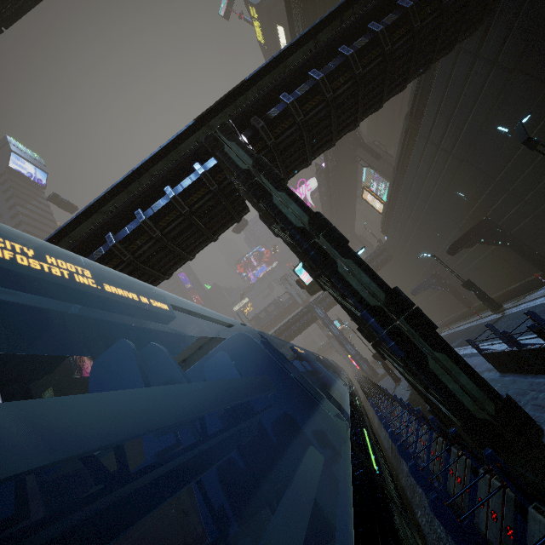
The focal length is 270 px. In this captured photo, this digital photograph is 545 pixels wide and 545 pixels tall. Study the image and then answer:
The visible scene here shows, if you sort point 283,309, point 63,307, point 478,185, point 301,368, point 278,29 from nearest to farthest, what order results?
point 63,307 < point 301,368 < point 478,185 < point 278,29 < point 283,309

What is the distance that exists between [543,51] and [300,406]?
1706 cm

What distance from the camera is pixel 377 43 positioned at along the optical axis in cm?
977

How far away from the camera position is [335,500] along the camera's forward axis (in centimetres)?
423

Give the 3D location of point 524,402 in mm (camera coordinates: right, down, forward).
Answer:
(5874, 3021, 6340)

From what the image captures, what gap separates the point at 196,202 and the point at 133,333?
7282mm

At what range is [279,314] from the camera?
63.5 meters

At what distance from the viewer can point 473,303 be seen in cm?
2914

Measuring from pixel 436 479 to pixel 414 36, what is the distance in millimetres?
13866

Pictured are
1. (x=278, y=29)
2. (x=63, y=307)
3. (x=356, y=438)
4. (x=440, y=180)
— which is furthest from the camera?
(x=278, y=29)

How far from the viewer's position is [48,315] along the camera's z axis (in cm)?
250

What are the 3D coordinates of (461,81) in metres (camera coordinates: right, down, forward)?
(10.12, -10.21, 14.55)

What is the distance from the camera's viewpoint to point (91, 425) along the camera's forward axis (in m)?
1.11

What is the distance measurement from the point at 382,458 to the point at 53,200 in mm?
54826

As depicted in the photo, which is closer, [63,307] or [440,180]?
[63,307]

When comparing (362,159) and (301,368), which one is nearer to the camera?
(301,368)

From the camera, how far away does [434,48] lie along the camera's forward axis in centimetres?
1115

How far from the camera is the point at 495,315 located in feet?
55.0

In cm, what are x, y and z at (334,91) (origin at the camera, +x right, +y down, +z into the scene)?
(225, -660, 994)

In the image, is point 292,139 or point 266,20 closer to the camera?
point 292,139

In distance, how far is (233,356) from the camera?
5.22 metres

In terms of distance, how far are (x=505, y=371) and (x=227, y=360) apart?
9220mm

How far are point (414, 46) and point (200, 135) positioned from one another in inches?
343
